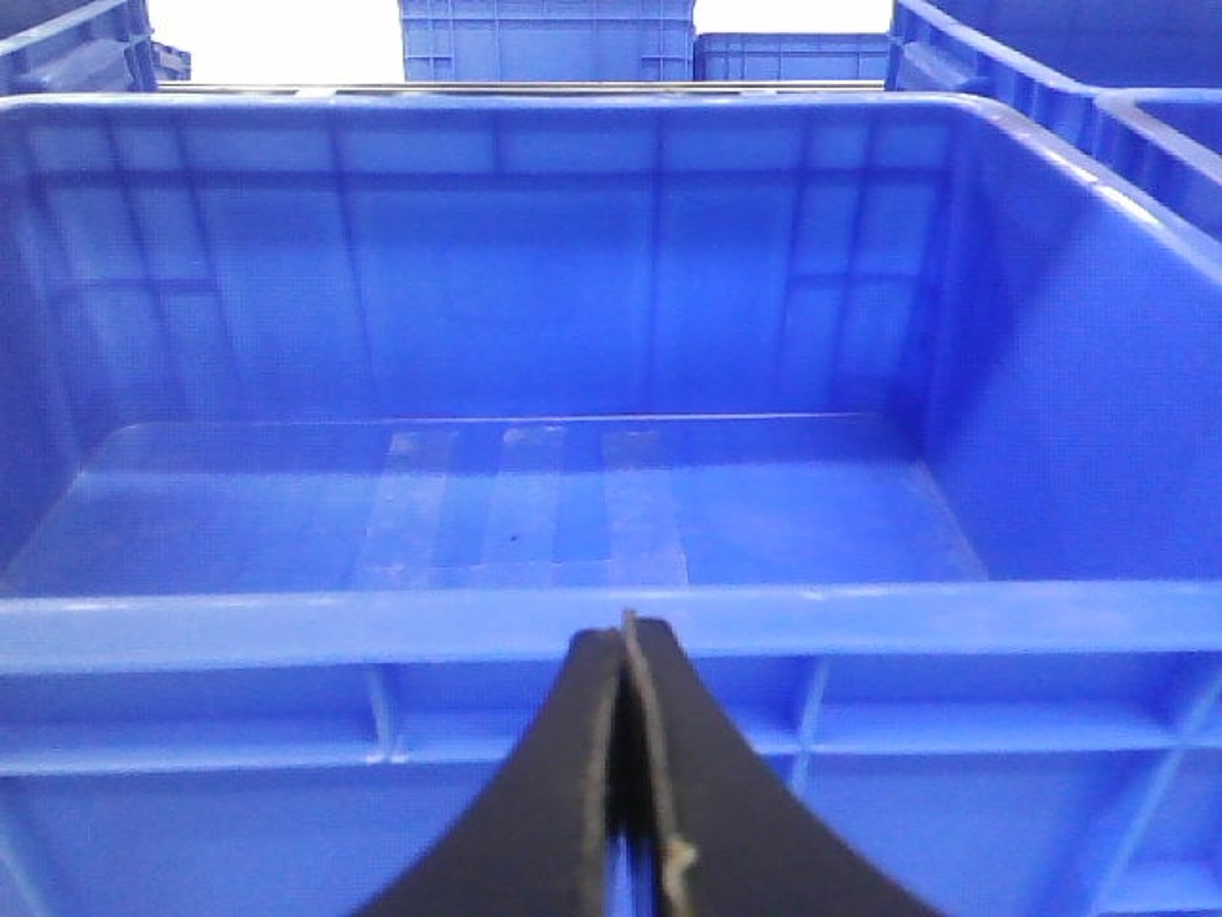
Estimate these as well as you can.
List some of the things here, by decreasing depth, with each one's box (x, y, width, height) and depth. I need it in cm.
blue plastic bin: [695, 32, 195, 50]; 151.8 cm
blue plastic bin: [401, 0, 294, 82]; 123.2 cm
blue plastic bin: [888, 0, 334, 151]; 70.1 cm
blue plastic bin: [0, 0, 157, 94]; 57.7 cm
blue plastic bin: [0, 94, 1222, 823]; 46.6 cm
blue plastic bin: [1096, 90, 126, 149]; 36.1 cm

